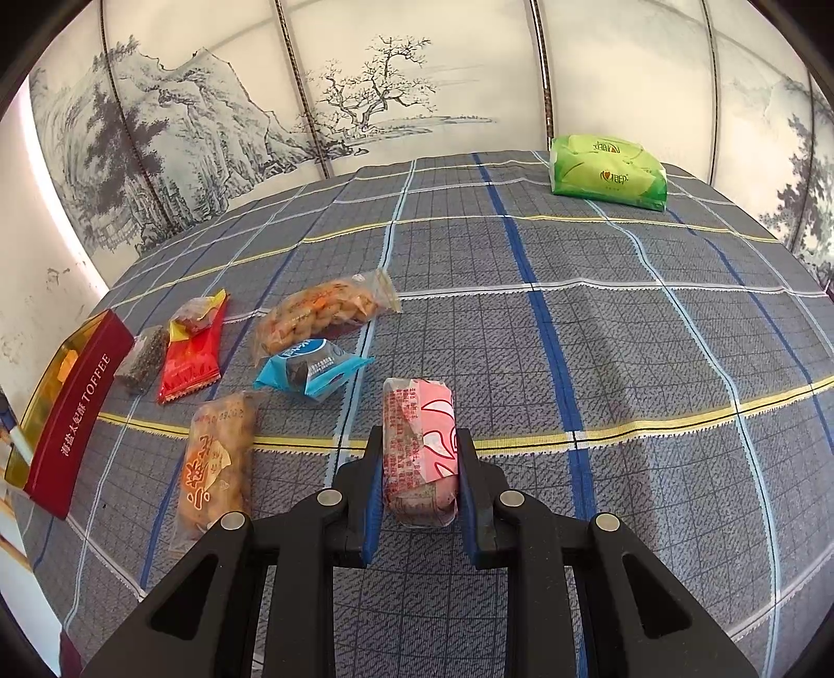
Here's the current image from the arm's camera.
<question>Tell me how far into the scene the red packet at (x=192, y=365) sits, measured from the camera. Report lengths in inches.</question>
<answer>7 inches.</answer>
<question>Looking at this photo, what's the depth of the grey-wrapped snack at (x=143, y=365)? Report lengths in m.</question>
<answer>0.19 metres.</answer>
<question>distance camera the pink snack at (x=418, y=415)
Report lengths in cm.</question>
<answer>11 centimetres.</answer>
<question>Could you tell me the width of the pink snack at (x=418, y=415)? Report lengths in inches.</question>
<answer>1 inch.</answer>
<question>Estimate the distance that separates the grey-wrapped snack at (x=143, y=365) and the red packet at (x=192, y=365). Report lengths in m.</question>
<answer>0.07 metres.</answer>
